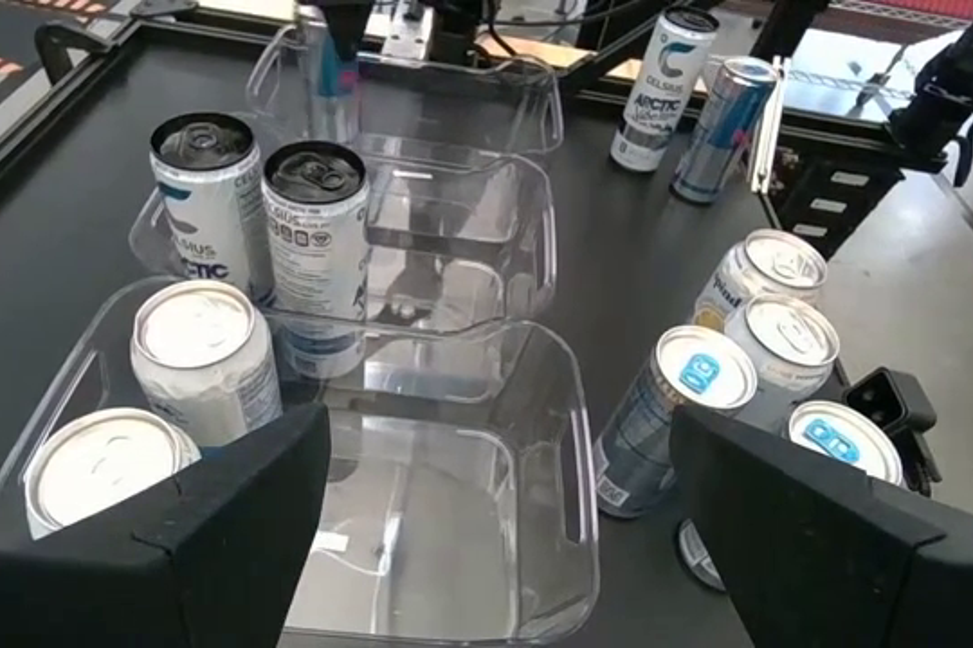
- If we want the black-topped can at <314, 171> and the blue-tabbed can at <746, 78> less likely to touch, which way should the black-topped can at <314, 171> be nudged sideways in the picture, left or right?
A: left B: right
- A: left
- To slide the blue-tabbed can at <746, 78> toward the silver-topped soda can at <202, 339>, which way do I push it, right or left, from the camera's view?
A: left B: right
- A: left
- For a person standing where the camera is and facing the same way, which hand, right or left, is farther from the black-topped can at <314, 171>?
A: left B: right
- B: right
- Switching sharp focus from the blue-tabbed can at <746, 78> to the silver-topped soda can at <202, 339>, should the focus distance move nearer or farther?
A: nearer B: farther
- A: nearer
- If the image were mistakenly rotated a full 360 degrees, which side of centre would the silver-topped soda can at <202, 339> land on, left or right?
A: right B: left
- B: left
